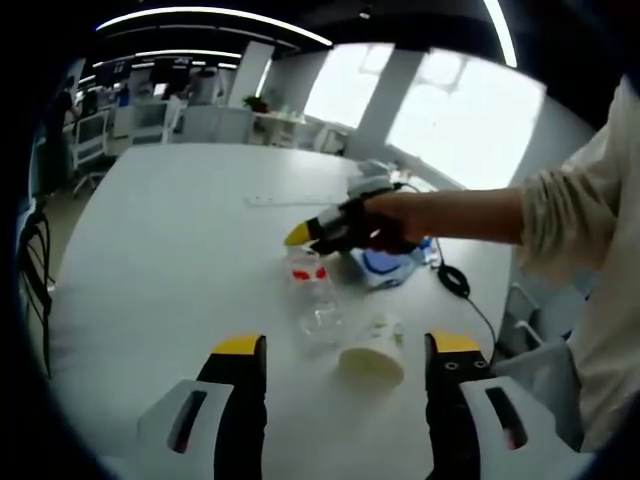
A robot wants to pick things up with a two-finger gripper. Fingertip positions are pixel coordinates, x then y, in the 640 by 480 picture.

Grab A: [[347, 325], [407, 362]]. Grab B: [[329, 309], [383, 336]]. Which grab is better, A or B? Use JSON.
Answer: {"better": "A", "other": "finger_hits_object"}

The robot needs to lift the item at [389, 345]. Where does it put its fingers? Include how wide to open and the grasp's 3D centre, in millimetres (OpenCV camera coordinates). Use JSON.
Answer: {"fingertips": [[347, 331], [404, 358]], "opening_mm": 78, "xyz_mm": [43, 116, 226]}

